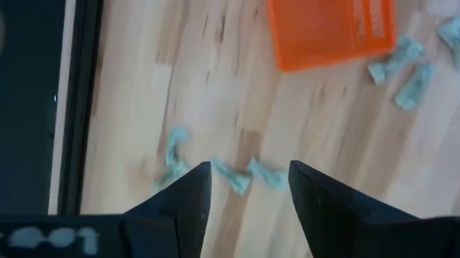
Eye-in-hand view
In the left-right direction, the tray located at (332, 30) is displaced from the claw by 4 in to the right.
Relative to where the jaws point in the wrist view, the tray is 3 in up.
Along the tool axis, the tray sits beyond the tool tip by 8 in.
